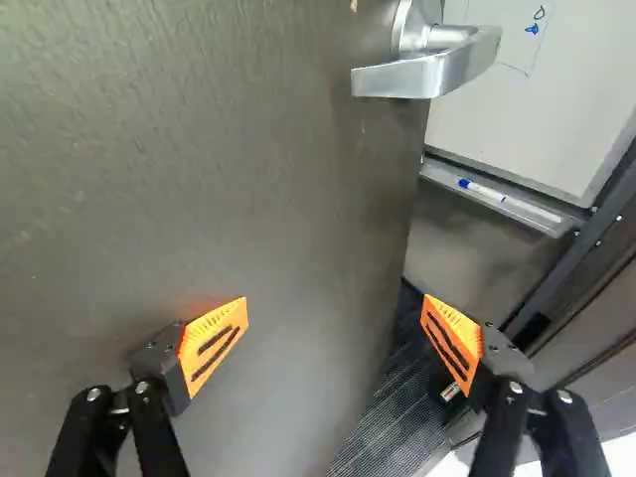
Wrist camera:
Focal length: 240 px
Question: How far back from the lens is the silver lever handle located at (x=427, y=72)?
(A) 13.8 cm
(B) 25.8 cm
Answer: A

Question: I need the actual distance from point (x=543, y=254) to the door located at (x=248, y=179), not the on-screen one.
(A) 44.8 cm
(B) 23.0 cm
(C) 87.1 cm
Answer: C

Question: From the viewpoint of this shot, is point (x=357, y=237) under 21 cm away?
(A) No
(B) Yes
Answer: A

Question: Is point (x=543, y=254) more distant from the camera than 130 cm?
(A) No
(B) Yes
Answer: A

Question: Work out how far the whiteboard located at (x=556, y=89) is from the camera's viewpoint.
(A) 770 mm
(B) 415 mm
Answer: B

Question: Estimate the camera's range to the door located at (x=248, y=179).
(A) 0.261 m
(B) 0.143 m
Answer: B

